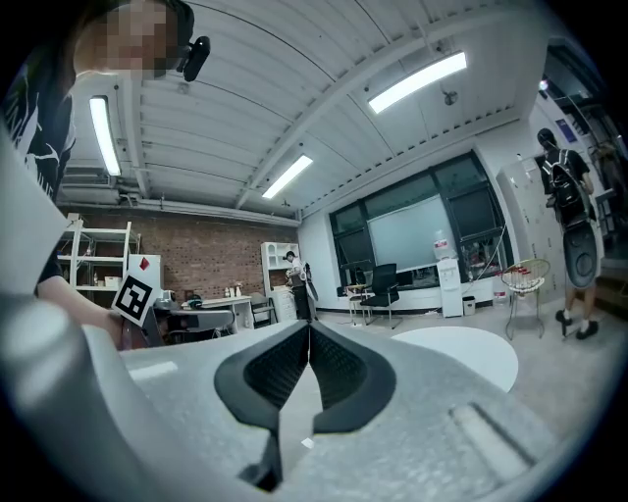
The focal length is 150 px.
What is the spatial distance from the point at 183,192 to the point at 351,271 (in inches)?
163.42

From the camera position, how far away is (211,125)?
130.9cm

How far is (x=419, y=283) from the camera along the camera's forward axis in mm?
2457

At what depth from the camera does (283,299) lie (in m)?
2.984

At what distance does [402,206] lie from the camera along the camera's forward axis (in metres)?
2.731

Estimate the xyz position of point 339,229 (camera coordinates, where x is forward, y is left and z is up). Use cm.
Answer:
(390.9, -72.8, 48.7)

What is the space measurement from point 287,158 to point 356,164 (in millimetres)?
1325

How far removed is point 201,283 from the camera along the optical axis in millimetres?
2498

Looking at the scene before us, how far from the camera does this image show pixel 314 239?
396.9 centimetres

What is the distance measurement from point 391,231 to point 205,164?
12.043 feet

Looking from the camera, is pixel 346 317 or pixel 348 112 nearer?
pixel 348 112

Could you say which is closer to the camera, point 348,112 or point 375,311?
point 348,112

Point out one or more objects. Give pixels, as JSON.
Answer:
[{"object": "white table", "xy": [460, 354]}]

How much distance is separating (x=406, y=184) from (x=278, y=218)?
3068 mm

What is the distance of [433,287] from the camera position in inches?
80.04

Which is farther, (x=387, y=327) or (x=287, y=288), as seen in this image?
(x=287, y=288)

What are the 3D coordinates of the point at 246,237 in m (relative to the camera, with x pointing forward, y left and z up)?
(3.398, 1.568, 0.249)

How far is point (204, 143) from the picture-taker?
153.7cm
